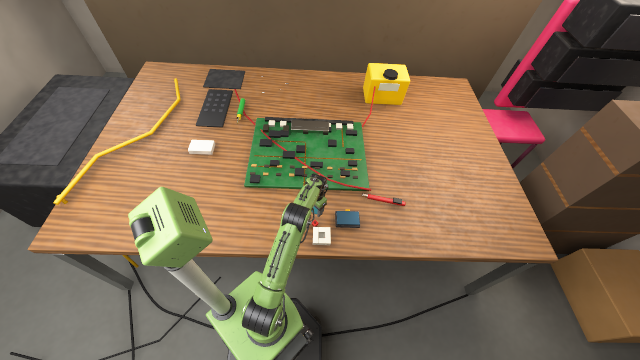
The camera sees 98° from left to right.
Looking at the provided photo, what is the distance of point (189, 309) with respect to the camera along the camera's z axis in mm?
1877

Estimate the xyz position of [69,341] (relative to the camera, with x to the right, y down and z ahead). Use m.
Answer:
(-1.559, 1.005, 1.742)

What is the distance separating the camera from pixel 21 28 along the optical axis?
2.315m

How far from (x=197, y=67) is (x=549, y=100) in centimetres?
269.9

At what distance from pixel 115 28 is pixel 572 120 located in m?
4.012

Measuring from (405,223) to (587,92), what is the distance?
5.806 ft

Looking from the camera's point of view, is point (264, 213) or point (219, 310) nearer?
point (219, 310)

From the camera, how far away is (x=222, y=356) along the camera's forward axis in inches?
68.71

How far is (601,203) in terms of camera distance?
163.1 cm

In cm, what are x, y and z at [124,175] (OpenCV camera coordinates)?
(-111.6, -2.6, 159.9)

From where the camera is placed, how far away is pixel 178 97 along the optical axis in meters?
1.965

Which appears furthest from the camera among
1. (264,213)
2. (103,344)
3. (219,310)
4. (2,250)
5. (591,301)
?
(2,250)

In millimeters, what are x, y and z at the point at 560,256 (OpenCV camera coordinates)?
(1955, 622, 2276)

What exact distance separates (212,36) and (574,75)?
8.611ft

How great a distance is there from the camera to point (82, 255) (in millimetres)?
1498

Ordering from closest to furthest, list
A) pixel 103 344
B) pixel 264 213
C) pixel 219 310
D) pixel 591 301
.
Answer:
pixel 219 310 → pixel 264 213 → pixel 103 344 → pixel 591 301

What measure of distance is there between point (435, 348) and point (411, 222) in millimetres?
962

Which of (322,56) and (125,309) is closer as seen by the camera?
(125,309)

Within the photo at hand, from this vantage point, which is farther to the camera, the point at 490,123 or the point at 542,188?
the point at 490,123

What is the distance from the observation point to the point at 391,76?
1903 millimetres

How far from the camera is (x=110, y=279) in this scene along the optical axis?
5.656ft

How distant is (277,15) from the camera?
2.165 metres

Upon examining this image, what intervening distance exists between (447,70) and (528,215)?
1.530 metres
